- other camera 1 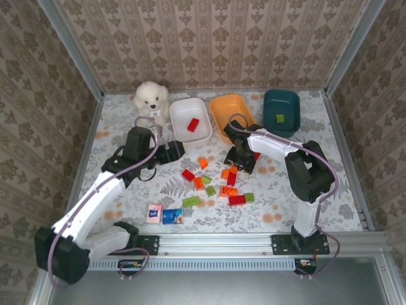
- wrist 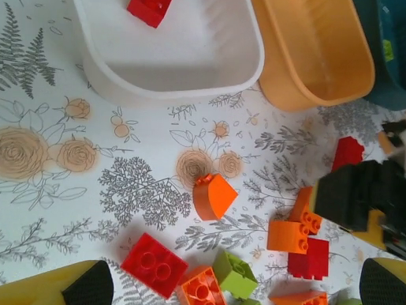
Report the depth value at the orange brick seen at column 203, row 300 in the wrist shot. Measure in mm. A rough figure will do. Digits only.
262
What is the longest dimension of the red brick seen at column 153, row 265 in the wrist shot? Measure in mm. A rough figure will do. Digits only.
48
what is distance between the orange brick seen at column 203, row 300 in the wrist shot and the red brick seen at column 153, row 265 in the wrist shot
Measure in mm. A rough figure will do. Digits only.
56
